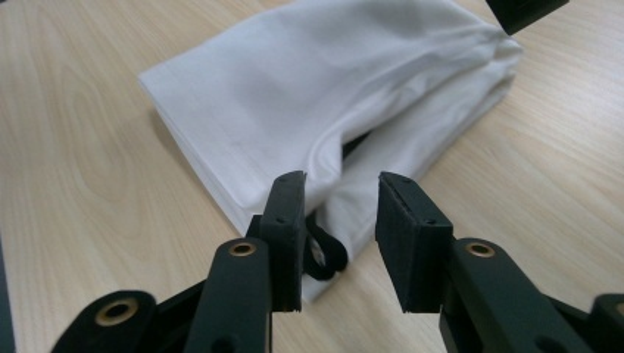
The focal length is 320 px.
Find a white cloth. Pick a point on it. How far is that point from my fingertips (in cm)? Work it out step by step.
Where the fingertips would meet: pixel (336, 195), depth: about 11.2 cm
White cloth: pixel (330, 69), depth: about 20.0 cm
Ahead = object depth - fingertip depth = 20.0 - 11.2 = 8.8 cm
Right of the fingertips: about 0.3 cm
Down from the fingertips: about -7.3 cm
Distance = sqrt(ahead^2 + right^2 + down^2) = sqrt(8.8^2 + 0.3^2 + (-7.3)^2) = 11.4 cm
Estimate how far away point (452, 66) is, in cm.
18.2
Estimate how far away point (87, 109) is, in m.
0.234
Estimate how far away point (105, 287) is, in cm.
15.2
